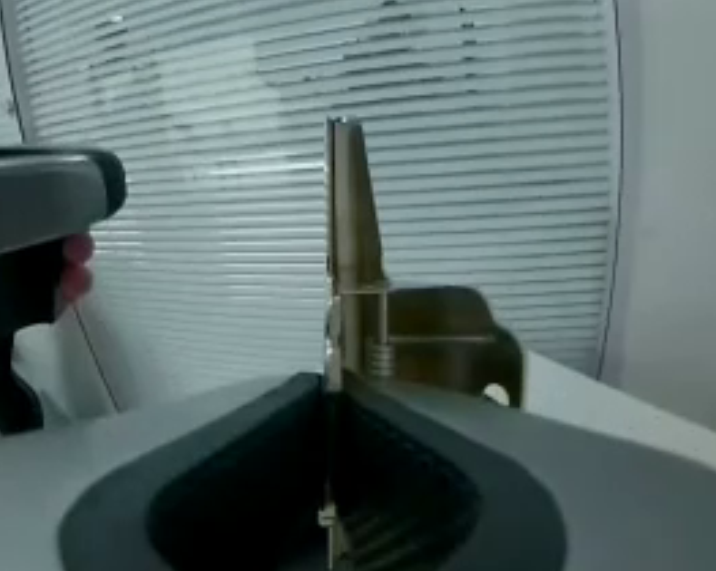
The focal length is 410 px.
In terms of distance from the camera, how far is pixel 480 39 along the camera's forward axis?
486 mm

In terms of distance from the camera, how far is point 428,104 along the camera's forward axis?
0.546 meters

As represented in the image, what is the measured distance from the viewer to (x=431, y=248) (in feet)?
2.166

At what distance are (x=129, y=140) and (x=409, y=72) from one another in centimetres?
52.1

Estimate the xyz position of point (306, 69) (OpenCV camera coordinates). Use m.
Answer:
(-0.075, -0.318, 0.547)

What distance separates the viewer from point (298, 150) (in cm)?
61.5

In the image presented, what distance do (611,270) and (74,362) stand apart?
1232 millimetres

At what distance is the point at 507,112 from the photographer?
1.746 feet

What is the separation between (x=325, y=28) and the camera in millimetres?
511

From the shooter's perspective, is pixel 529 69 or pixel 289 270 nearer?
pixel 529 69

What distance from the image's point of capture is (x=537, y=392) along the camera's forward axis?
0.491m

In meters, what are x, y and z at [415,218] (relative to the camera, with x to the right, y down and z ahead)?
(0.091, -0.102, 0.641)

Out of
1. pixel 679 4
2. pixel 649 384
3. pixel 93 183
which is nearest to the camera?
pixel 93 183

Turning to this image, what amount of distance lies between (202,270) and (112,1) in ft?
1.746

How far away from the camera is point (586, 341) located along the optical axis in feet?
2.265

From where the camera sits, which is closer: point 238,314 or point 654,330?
point 654,330

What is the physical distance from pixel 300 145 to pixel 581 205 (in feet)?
1.453

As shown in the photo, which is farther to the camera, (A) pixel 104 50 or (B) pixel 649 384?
(B) pixel 649 384

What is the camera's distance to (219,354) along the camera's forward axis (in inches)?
34.15

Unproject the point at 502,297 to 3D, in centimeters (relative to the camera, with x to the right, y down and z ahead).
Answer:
(23.6, 2.6, 67.9)

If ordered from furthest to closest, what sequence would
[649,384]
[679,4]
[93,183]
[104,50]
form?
[649,384] → [104,50] → [679,4] → [93,183]

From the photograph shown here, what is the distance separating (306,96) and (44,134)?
0.593 metres

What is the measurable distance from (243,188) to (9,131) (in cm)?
59.4
